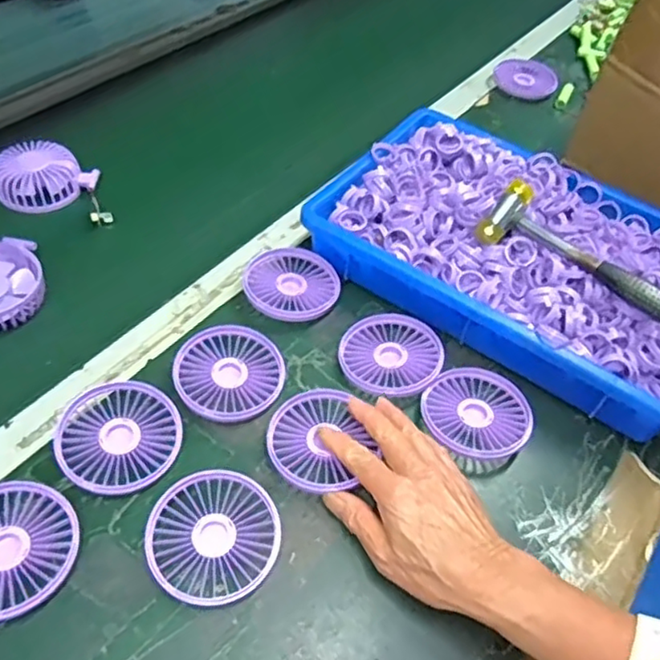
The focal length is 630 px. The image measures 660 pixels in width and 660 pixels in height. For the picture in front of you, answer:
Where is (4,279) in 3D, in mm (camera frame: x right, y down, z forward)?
(-295, -45, 572)

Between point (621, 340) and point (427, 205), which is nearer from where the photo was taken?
point (621, 340)

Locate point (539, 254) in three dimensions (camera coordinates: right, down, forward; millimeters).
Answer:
(182, -65, 550)

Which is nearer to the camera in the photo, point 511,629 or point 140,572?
point 511,629

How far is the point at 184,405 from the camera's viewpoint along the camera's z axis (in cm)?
49.3

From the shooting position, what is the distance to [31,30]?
0.962 m

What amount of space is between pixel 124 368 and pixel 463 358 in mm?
295

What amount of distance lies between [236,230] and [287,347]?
49.8 cm

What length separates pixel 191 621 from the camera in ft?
1.325

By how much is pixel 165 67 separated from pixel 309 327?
1.810 ft

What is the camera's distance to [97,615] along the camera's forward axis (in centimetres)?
40.2

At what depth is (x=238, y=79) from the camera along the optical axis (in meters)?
1.000

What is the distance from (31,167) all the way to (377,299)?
381 mm

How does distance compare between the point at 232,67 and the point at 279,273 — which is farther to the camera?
the point at 232,67

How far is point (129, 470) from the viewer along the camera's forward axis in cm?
45.7

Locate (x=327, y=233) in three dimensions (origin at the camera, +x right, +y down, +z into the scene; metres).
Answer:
(-0.003, -0.087, 0.569)

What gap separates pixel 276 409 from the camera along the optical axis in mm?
508

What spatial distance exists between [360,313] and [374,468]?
0.597 feet

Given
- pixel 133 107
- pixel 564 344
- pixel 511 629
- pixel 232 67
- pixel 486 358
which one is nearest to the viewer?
pixel 511 629

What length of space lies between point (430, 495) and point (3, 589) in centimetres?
27.7

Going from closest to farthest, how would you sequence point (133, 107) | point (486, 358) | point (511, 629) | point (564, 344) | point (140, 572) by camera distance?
point (511, 629) → point (140, 572) → point (564, 344) → point (486, 358) → point (133, 107)

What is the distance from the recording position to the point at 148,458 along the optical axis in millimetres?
465

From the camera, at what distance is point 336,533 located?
17.66 inches
